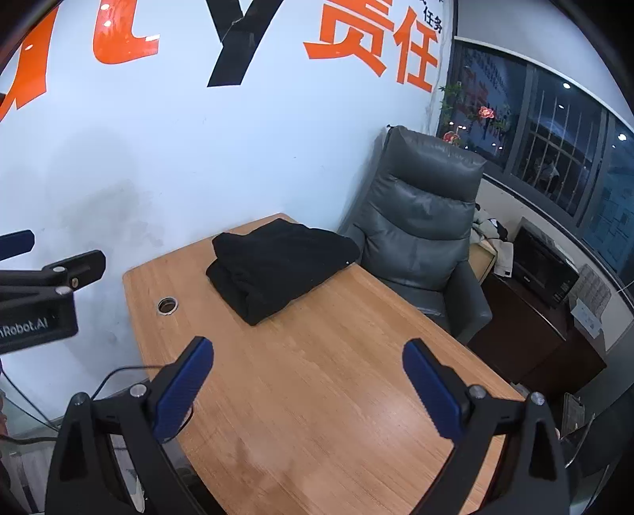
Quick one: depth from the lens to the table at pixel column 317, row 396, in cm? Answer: Around 44.8cm
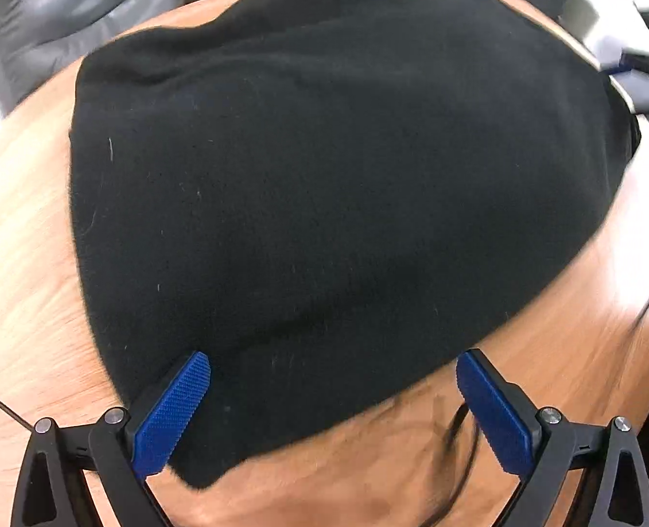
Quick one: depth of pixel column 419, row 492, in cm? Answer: Around 11.8cm
